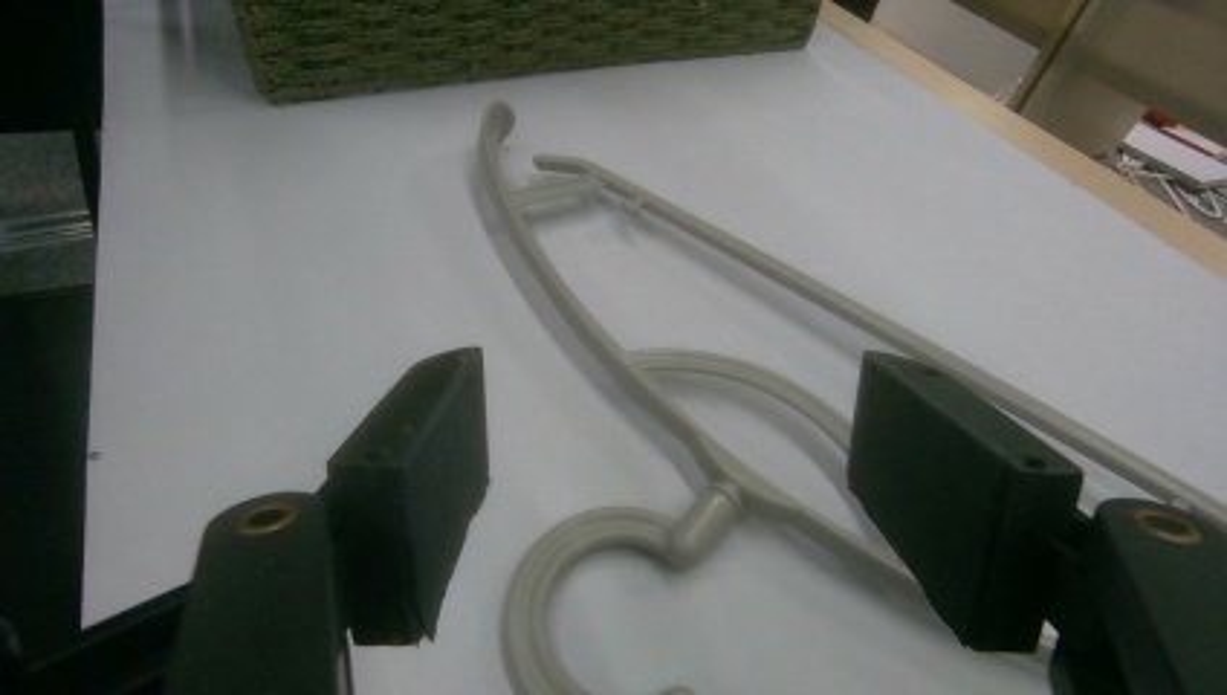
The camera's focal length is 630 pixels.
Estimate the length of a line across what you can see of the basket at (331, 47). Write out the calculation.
True size ~ 30.9 cm
Edge pixels: (247, 52), (733, 52)
Apparent size = 733 - 247 = 486 px
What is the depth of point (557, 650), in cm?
17.2
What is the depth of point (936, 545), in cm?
8.0
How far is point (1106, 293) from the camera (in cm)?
31.0
